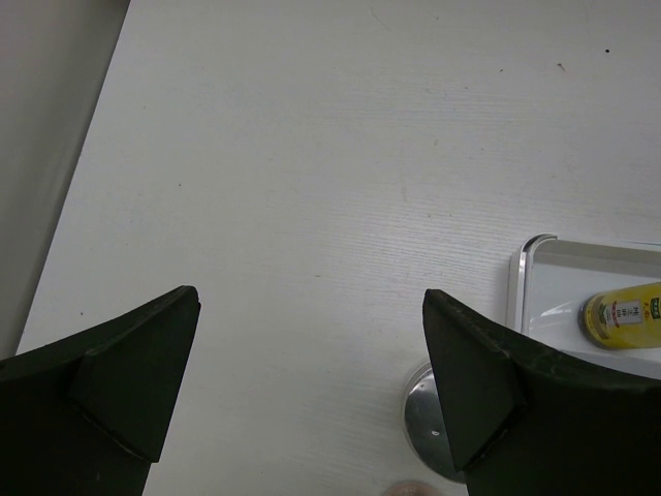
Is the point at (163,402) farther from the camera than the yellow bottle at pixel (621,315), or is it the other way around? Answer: the yellow bottle at pixel (621,315)
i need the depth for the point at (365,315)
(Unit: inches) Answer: 14.2 in
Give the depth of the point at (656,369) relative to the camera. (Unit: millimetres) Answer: 295 mm
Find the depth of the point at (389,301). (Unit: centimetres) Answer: 36.0 cm
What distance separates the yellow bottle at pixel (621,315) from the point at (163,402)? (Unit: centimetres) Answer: 28.1 cm
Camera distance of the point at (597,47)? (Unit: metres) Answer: 0.383 m
